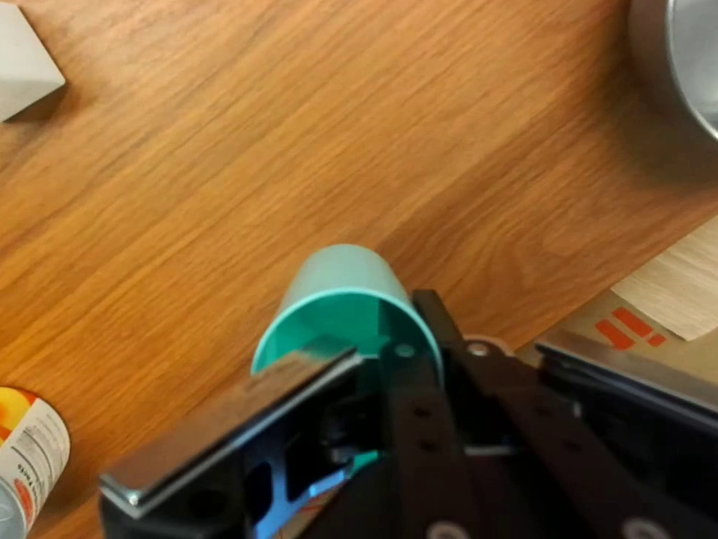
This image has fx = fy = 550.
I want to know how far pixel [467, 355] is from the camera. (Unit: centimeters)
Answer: 13.0 cm
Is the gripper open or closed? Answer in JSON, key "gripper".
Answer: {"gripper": "open"}
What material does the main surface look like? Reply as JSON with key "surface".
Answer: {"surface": "wood"}
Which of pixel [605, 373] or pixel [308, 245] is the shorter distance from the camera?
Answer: Pixel [605, 373]
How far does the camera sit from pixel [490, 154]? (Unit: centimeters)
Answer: 25.4 cm
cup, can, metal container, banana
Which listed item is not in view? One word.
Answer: Banana
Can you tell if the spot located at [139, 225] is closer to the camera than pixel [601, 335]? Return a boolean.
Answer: True
